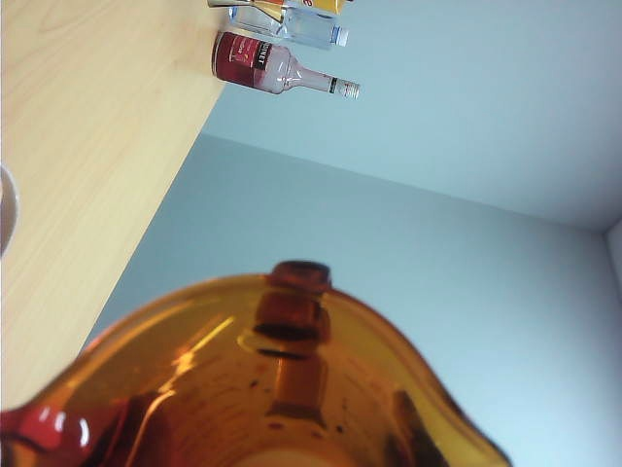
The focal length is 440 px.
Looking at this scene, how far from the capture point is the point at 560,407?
5.536 ft

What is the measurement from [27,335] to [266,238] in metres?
1.561

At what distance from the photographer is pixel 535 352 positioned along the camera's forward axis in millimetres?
1815

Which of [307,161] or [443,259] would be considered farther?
[307,161]

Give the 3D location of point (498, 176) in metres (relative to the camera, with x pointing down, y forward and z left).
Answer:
(-0.271, 2.165, -0.886)

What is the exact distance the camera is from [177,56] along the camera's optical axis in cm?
67.0

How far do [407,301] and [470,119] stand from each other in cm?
85.4

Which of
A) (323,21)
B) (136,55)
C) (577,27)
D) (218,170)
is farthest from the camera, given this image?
(218,170)

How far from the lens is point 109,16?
0.468 m

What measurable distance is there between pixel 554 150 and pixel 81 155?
6.659 ft

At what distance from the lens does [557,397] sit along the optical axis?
170.7 cm

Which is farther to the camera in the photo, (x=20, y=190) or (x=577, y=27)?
(x=577, y=27)

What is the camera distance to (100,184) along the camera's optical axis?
1.770 feet

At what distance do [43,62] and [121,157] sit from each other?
0.197 metres

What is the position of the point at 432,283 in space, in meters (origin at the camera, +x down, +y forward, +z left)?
(0.230, 1.976, -0.520)

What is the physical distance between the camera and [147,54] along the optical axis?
57.5 cm

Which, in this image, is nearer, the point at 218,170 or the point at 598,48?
the point at 598,48

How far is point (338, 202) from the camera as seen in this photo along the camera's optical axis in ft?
7.256

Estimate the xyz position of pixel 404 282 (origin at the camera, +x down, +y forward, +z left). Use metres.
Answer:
(0.225, 1.967, -0.392)

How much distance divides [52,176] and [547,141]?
2.031m

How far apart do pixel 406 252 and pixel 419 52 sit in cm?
86.7

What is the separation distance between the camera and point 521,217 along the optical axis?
2279 mm

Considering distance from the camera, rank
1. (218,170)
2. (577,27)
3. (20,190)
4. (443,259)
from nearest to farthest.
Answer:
(20,190), (577,27), (443,259), (218,170)
